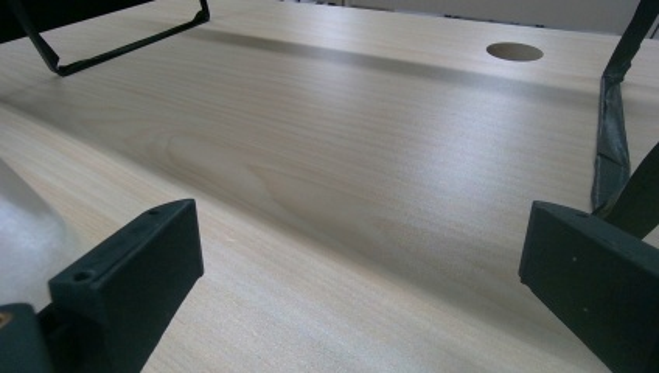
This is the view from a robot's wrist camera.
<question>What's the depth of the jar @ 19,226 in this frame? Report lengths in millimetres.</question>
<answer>About 191mm</answer>
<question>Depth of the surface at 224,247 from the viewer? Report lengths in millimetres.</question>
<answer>About 173mm</answer>
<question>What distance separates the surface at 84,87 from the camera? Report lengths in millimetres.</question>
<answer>About 322mm</answer>
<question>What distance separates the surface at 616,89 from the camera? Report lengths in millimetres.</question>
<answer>About 270mm</answer>
